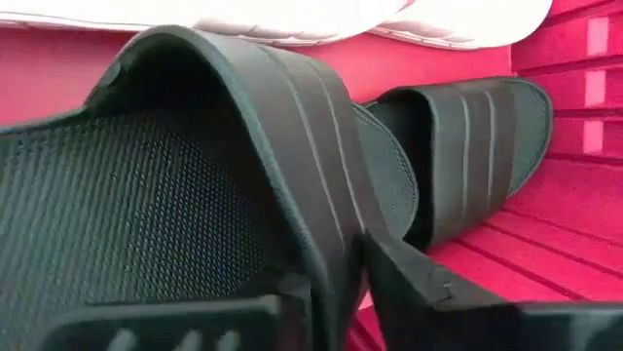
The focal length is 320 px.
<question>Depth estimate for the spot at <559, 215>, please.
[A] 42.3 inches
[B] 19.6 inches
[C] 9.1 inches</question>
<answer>C</answer>
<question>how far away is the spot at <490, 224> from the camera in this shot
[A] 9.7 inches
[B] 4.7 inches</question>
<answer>A</answer>
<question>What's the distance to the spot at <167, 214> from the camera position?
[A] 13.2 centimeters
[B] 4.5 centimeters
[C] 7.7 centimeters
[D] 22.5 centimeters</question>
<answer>A</answer>
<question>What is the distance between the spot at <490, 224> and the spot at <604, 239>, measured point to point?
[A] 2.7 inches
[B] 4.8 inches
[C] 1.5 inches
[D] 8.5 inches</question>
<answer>A</answer>
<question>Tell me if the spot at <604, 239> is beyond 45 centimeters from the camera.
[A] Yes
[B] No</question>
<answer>B</answer>
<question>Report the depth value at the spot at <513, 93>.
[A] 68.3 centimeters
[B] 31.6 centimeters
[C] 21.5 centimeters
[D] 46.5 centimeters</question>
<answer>C</answer>
